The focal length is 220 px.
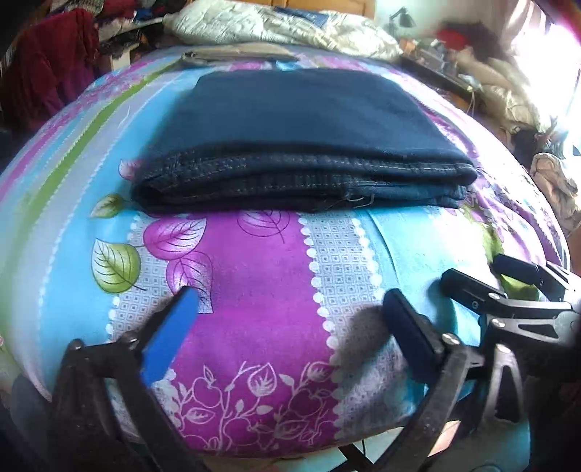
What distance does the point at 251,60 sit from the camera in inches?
16.55

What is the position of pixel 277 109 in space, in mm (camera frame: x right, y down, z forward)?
(-8, -103, 166)

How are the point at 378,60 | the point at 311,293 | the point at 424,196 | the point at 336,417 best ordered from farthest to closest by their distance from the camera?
1. the point at 378,60
2. the point at 424,196
3. the point at 311,293
4. the point at 336,417

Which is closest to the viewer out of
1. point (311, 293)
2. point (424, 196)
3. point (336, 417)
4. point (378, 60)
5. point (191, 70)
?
point (336, 417)

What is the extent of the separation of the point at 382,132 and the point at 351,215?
0.08m

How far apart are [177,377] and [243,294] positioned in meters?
0.05

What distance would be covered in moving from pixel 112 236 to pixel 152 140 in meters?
0.11

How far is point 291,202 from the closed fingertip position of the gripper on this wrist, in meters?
0.05

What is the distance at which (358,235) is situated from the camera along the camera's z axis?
13.2 centimetres

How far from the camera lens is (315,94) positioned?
7.74 inches

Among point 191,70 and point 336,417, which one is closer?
point 336,417

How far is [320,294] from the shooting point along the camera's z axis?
107 mm

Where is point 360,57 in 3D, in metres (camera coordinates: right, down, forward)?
(0.359, -0.868, 0.802)

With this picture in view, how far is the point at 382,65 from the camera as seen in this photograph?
0.76 metres

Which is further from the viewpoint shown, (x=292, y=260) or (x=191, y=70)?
(x=191, y=70)

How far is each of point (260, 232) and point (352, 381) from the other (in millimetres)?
92

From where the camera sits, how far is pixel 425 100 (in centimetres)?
42.6

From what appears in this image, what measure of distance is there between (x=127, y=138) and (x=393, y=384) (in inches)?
11.58

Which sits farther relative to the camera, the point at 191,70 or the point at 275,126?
the point at 191,70

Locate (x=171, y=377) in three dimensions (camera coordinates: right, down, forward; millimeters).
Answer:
(-51, 64, 73)

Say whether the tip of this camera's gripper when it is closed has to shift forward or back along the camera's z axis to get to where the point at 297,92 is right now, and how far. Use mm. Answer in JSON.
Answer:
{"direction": "forward", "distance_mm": 65}

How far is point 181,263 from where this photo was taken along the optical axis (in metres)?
0.11

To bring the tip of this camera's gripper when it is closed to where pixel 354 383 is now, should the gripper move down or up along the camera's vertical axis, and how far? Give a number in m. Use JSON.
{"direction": "down", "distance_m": 0.033}

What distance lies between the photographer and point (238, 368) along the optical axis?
81 mm

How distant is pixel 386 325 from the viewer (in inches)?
3.82

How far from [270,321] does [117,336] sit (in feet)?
0.26

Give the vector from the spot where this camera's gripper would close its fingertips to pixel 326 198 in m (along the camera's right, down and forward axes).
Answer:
(0.025, -0.056, 0.007)
